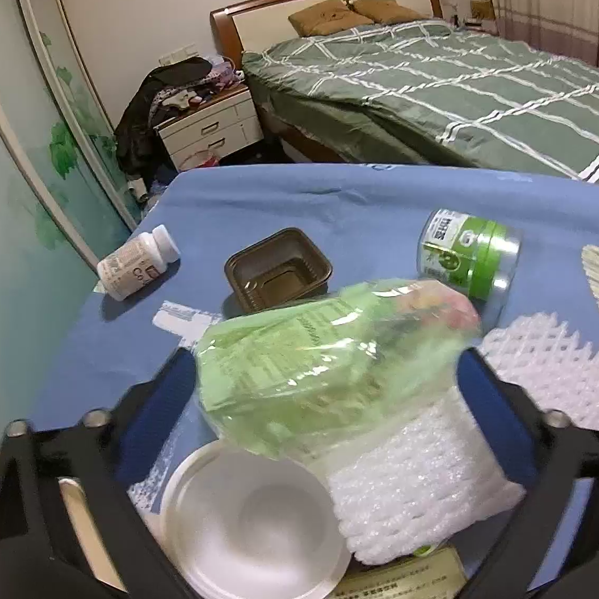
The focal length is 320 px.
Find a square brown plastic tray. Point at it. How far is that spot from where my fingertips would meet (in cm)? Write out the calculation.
Where the fingertips would meet: pixel (328, 351), depth ≈ 12.9 cm
Square brown plastic tray: pixel (281, 270), depth ≈ 24.8 cm
Ahead = object depth − fingertip depth = 24.8 − 12.9 = 11.9 cm
Right of the fingertips ≈ -3.5 cm
Down from the fingertips ≈ -3.1 cm
Straight-line distance = √(ahead² + right² + down²) = √(11.9² + (-3.5)² + (-3.1)²) = 12.8 cm
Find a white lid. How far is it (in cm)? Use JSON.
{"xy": [161, 234], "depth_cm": 28.2}
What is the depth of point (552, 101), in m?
0.807
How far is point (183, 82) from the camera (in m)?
1.482
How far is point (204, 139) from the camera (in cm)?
168.4
